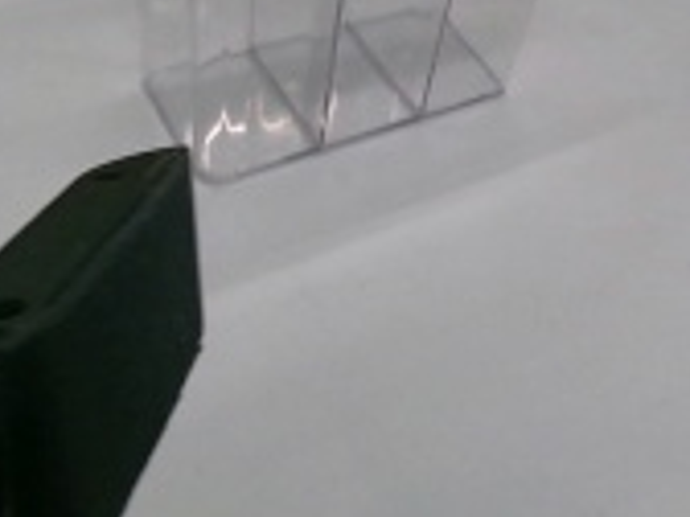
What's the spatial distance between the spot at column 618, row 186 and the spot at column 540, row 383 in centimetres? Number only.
9.3
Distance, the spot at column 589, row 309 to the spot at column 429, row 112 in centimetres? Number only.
9.5
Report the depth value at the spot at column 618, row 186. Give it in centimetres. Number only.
32.0
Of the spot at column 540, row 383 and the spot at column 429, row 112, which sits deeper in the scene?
spot at column 429, row 112
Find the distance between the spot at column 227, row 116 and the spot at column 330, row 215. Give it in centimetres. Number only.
4.7
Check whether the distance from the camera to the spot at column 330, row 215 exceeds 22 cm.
Yes
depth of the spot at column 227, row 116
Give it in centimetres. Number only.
28.0
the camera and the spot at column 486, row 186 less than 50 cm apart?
Yes
